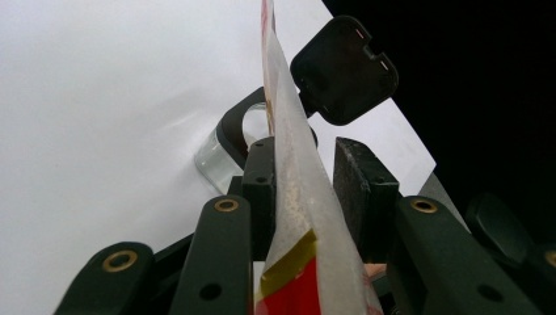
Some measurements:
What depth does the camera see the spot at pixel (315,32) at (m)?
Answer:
0.44 meters
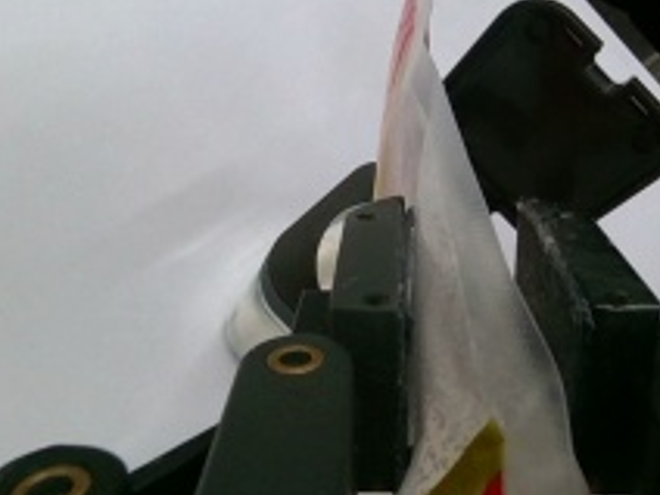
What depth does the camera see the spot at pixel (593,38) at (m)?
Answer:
0.20 meters
